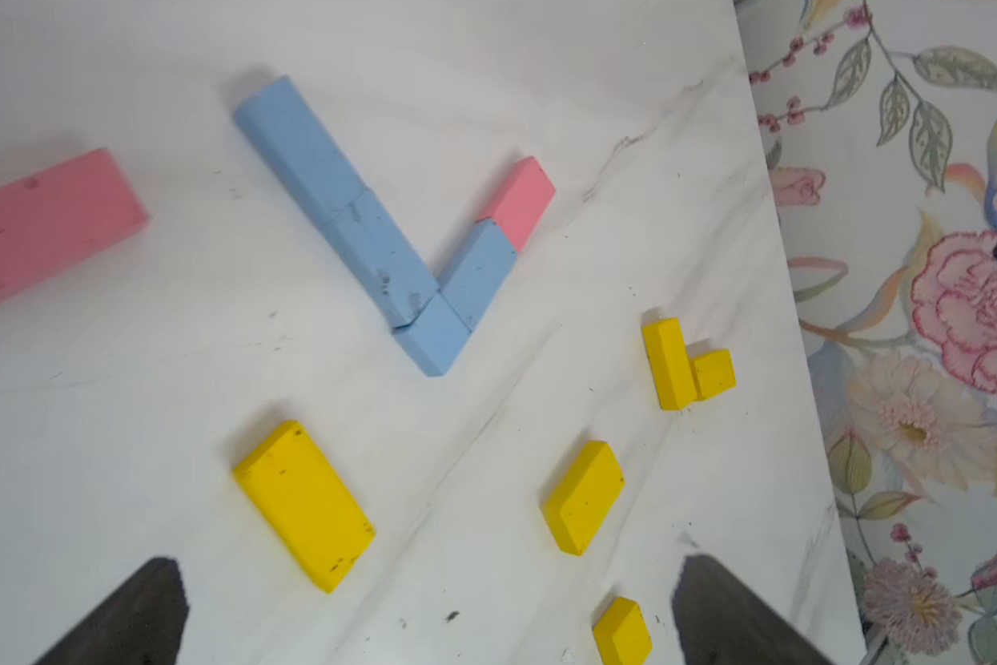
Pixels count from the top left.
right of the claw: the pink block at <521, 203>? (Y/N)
Y

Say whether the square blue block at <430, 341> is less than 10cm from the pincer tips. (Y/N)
N

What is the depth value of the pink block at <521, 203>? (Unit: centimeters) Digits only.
32.8

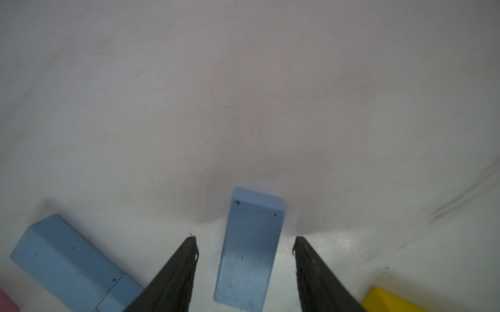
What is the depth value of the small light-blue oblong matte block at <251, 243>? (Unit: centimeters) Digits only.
9.2

